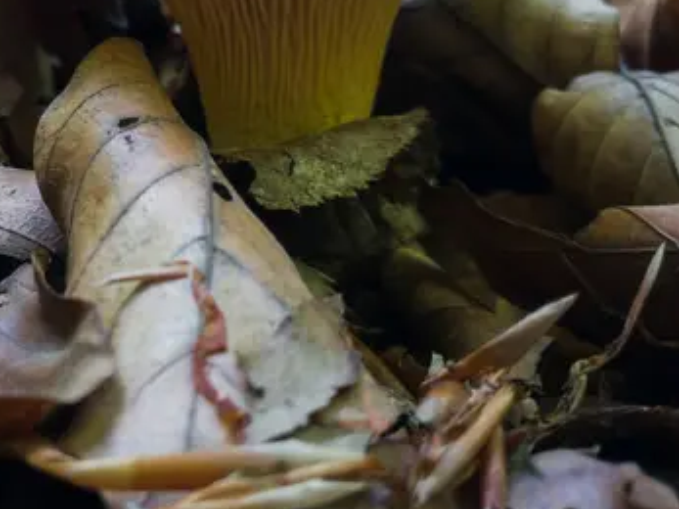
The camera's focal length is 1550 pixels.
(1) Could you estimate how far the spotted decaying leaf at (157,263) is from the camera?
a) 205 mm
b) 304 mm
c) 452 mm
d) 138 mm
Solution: d
